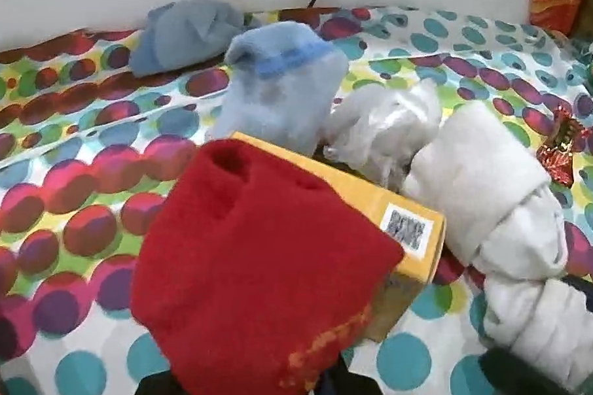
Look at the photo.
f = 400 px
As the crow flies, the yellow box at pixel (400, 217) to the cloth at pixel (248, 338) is 2.8 inches.
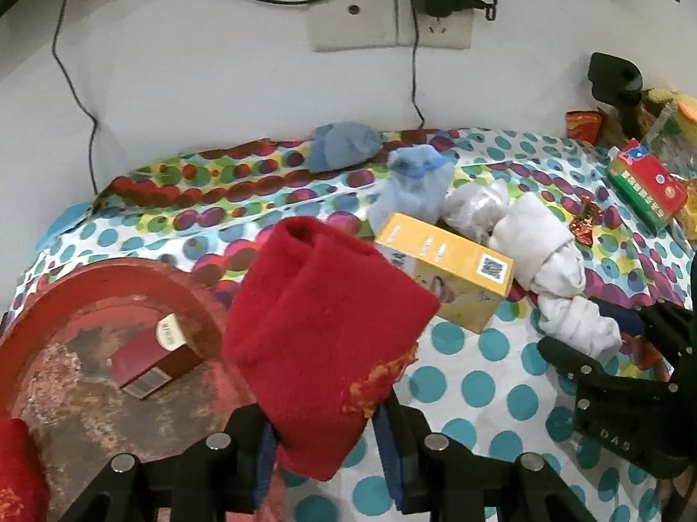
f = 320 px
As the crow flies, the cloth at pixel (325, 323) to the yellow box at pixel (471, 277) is 4.9 inches.
